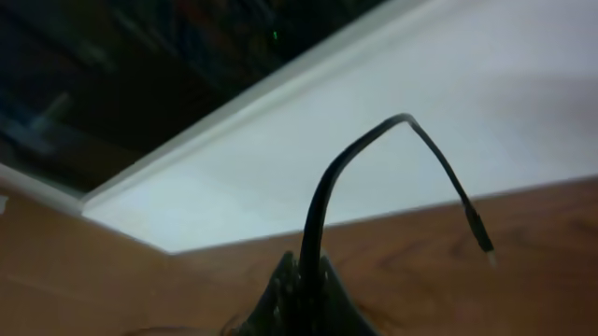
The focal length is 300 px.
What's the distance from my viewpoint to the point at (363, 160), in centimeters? I'd say 51.1 cm.
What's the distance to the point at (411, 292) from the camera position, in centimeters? Depth: 52.6 cm.
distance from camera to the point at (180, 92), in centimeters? Close to 143.8 cm.
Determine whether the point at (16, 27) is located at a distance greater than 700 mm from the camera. yes
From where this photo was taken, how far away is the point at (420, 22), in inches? The camera is 12.7 in from the point at (420, 22).
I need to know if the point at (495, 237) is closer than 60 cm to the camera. yes
